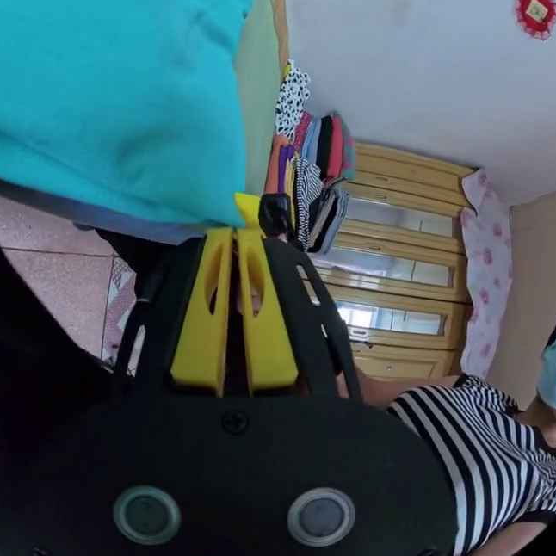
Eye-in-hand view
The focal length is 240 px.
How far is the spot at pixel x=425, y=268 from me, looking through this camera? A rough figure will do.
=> Its depth is about 168 centimeters.
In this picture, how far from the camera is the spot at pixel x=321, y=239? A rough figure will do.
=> That's 133 centimeters.
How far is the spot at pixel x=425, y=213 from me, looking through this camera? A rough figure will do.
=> The depth is 166 centimeters.
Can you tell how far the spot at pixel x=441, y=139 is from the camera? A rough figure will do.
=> Looks like 138 centimeters.
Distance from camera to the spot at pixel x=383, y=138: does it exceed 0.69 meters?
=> yes
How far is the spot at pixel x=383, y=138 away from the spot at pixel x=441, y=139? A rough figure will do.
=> Best guess: 46 centimeters.
